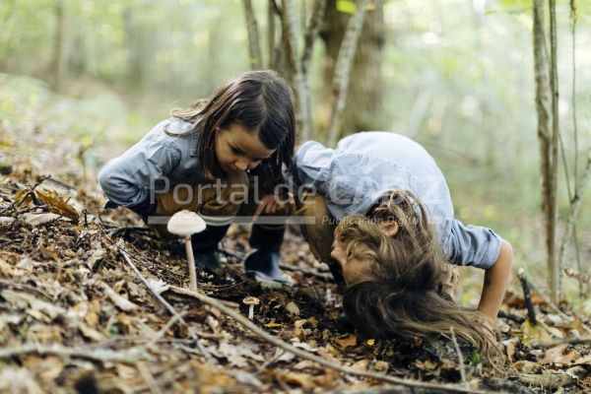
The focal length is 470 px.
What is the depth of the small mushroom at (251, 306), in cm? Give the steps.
Edges: (251, 295), (251, 319)
True size: about 13.9 cm
Apparent size = 319 - 295 = 24 px
Depth = focal length * true size / apparent size = 470 * 13.9 / 24 = 272.2 cm
